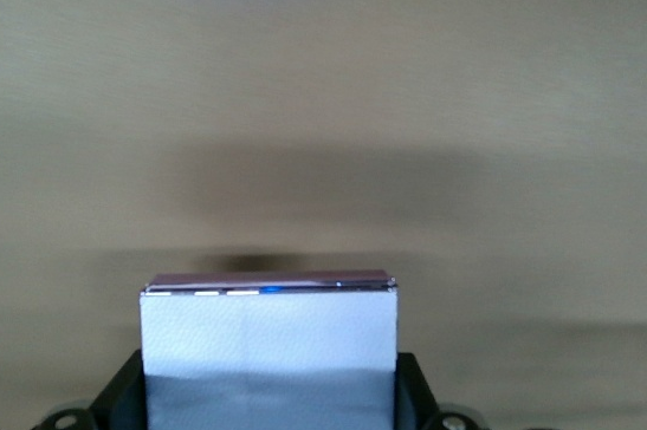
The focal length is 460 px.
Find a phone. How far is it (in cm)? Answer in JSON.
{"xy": [271, 366], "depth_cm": 13.3}
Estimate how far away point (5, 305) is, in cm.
17.6
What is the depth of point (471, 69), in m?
0.183
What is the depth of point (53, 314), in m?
0.179
